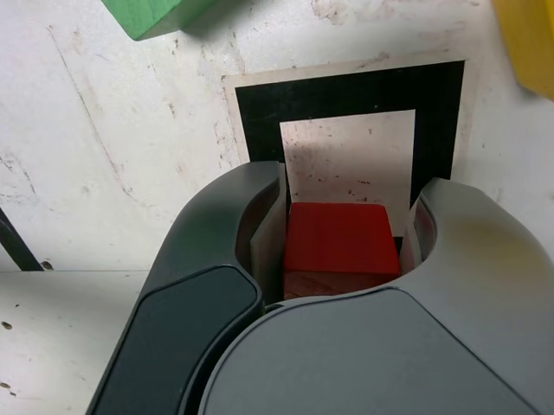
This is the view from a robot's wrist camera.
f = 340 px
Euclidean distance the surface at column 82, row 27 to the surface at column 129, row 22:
6 cm
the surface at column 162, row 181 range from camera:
19 cm
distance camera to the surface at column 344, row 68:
14 cm
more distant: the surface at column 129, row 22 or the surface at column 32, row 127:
The surface at column 32, row 127
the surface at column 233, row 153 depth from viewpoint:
17 cm
